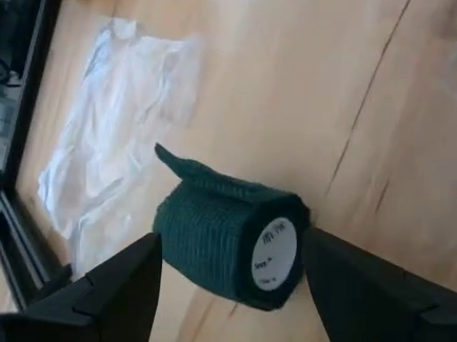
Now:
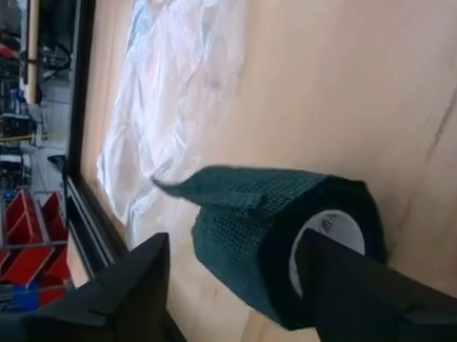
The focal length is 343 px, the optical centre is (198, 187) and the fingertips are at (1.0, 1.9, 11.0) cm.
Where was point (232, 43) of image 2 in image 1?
[187, 85]
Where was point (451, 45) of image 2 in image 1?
[346, 104]
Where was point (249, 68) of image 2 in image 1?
[199, 107]
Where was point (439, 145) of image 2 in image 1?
[336, 178]
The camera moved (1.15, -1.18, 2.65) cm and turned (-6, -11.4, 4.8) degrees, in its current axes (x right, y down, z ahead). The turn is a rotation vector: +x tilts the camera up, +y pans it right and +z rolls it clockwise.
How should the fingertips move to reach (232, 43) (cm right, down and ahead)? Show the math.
In image 1: (187, 85)
Lens distortion: small
With the camera's turn undone = (187, 85) rotated by (6, 11.4, -4.8) degrees = (246, 41)
Parallax in x = 246 − 232 = 14 px
Pixels from centre = 246 − 198 = 48 px
Depth = (focal length × move right − pixels from centre × move ahead) / parallax = (343 × 1.15 − 48 × 2.65) / 14 = (394.45 − 127.2) / 14 = 267.25 / 14 = 19.1 cm
Right of the camera = (x − centre x) × depth / focal length = (232 − 198) × 19.1 / 343 = 1.9 cm
Down from the camera = (y − centre y) × depth / focal length = (43 − 187) × 19.1 / 343 = -8.0 cm
From the fingertips = (right, down, depth) − fingertips = (1.9, -8.0, 19.1) − (1.0, 1.9, 11.0) = (0.9, -9.9, 8.1) cm
Between the fingers? no
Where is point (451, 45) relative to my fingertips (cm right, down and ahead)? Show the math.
In image 1: (346, 104)
Lens distortion: small, but there's too little parallax to triangulate reliably
Estimated depth ≈ 10.6 cm
Right of the camera = (x − centre x) × depth / focal length = (451 − 198) × 10.6 / 343 = 7.8 cm
Down from the camera = (y − centre y) × depth / focal length = (45 − 187) × 10.6 / 343 = -4.4 cm
From the fingertips = (right, down, depth) − fingertips = (7.8, -4.4, 10.6) − (1.0, 1.9, 11.0) = (6.8, -6.3, -0.4) cm
Between the fingers? no
